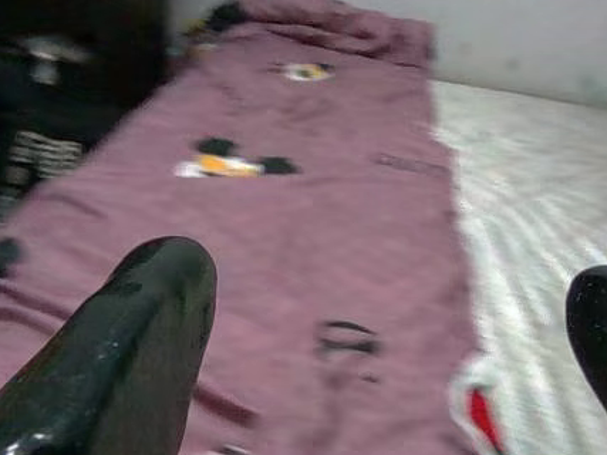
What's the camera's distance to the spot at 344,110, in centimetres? 89.0 cm.
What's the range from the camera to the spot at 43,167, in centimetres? 101.5 cm.
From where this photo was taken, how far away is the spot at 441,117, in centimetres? 104.0 cm.
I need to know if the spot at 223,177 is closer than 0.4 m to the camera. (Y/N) N.
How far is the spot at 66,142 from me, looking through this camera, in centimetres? 100.7 cm.
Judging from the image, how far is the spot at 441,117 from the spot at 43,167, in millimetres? 692 mm.
